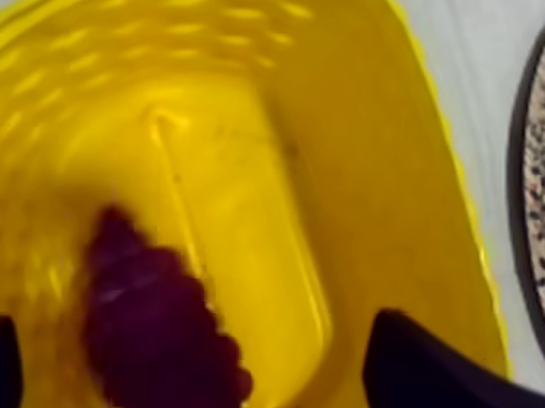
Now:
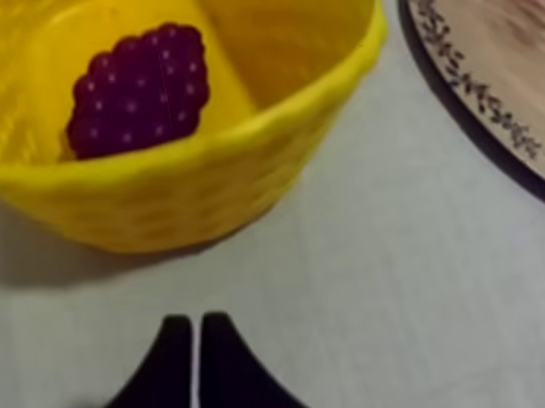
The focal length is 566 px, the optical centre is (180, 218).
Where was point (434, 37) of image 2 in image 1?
[539, 210]
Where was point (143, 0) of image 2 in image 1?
[200, 104]
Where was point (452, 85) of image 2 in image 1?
[539, 285]
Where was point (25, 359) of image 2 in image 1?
out of view
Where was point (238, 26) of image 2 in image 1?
[322, 183]
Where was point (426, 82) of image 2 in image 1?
[512, 261]
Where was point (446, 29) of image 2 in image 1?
out of view
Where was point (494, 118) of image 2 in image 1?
out of view
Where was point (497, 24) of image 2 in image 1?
out of view
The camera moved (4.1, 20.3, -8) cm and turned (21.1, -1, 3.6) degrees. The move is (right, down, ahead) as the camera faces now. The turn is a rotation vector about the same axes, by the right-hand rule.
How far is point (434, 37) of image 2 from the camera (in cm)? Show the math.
Match in image 1: (539, 210)
Lens distortion: too large to triangulate
Estimated depth ≈ 33.7 cm
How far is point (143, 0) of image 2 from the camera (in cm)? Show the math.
Match in image 1: (200, 104)
Lens distortion: too large to triangulate
Estimated depth ≈ 37.8 cm
